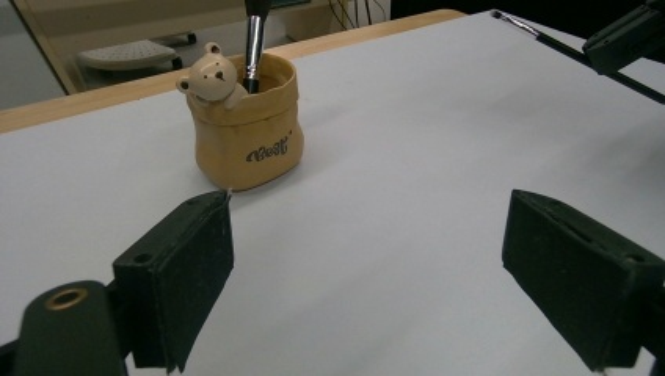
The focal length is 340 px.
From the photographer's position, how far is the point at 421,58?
445mm

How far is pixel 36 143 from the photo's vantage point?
1.000ft

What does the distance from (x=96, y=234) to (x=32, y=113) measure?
248 millimetres

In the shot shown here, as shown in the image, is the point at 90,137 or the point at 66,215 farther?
the point at 90,137

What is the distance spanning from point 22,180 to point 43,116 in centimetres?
13.9

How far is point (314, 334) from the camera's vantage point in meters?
0.185

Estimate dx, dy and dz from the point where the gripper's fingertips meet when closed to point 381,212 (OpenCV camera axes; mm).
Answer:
(26, 10, 136)

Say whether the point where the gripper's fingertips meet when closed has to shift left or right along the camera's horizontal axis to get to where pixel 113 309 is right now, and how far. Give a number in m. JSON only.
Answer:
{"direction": "left", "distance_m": 0.050}

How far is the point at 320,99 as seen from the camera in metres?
0.367

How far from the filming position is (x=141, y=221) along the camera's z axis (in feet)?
0.791

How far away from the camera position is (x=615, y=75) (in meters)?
0.252

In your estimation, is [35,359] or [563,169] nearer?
[35,359]

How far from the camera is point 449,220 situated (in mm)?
245

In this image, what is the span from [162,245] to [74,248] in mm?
211

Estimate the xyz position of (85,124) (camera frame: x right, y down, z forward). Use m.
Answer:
(-0.240, -0.062, 0.327)

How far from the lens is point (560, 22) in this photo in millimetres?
1081

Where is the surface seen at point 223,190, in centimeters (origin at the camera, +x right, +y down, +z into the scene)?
(-8.4, 0.2, 26.1)

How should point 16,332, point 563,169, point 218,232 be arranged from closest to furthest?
point 218,232
point 16,332
point 563,169

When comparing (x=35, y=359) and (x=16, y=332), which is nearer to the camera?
(x=35, y=359)

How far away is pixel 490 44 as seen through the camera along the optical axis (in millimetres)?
486

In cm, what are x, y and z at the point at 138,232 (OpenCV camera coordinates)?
(-13.4, 3.1, 23.4)

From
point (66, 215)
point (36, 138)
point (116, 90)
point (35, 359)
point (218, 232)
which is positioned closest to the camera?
point (35, 359)

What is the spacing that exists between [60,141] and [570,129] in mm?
482

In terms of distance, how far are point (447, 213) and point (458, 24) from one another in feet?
1.397

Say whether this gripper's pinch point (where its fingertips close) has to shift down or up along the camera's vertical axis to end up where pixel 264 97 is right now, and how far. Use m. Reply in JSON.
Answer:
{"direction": "up", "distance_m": 0.067}

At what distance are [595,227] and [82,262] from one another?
26.3cm

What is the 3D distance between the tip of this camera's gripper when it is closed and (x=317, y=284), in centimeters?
10.8
